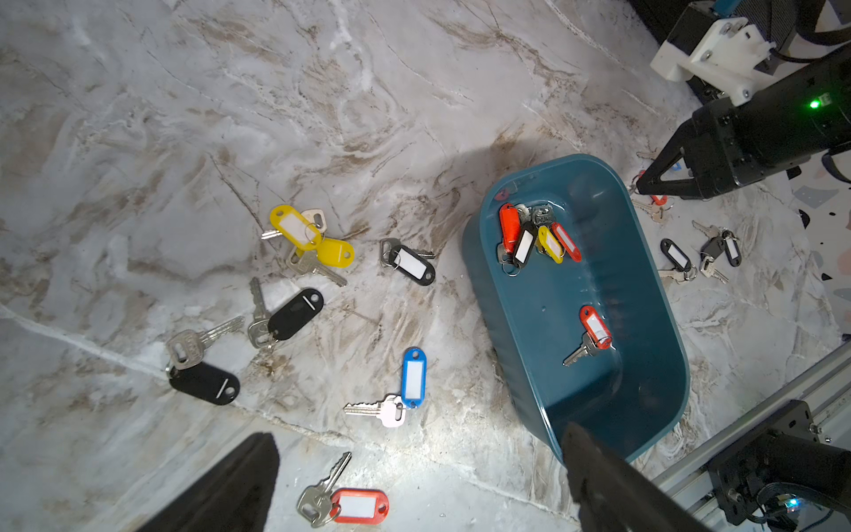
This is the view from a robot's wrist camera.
the blue tag at <415, 357> lateral displacement: 0.5 centimeters left
the red tag at <598, 331> lateral position vs fingertips: 19.2 centimeters right
jaw tip to the silver key at <388, 411> distance: 17.6 centimeters
the white tag at <406, 261> depth: 27.5 centimeters
the white tag at <406, 261> left/right of gripper: Left
